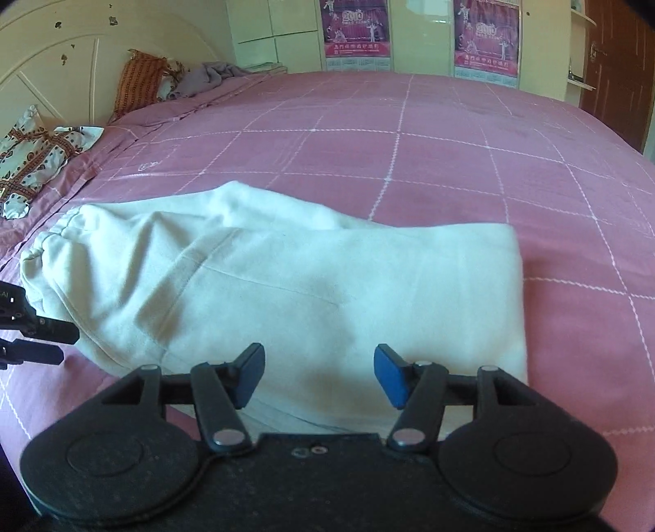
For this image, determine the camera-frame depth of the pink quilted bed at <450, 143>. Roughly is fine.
0.43 meters
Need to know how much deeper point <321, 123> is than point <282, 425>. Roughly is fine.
0.36 meters
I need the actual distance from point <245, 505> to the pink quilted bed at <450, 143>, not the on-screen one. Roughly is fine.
0.52 meters
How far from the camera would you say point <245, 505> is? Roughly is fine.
0.04 meters
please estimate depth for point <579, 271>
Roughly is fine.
0.23 meters
